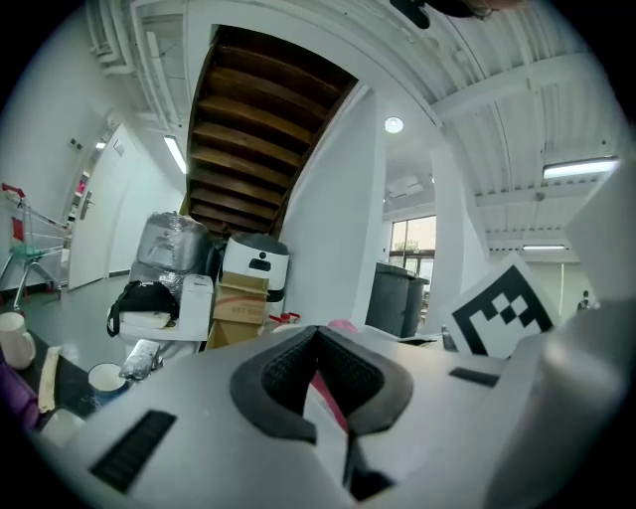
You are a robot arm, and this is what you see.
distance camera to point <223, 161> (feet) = 4.2
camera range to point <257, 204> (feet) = 6.2
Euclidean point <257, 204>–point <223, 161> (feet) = 2.3
